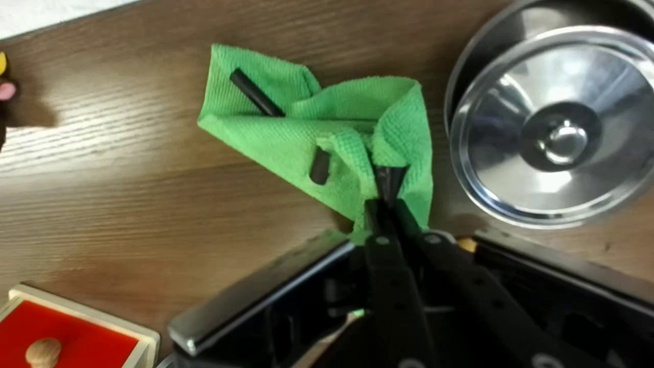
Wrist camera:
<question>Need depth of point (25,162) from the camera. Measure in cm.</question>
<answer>About 28.7 cm from the camera.</answer>
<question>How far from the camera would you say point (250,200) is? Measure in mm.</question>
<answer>It's roughly 269 mm from the lens.</answer>
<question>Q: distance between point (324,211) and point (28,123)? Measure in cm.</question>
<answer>About 22.0 cm apart.</answer>
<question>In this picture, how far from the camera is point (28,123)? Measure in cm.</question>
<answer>About 26.8 cm.</answer>
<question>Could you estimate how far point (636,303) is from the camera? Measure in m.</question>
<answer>About 0.089 m from the camera.</answer>
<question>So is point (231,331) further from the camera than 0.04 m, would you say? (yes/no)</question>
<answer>yes</answer>
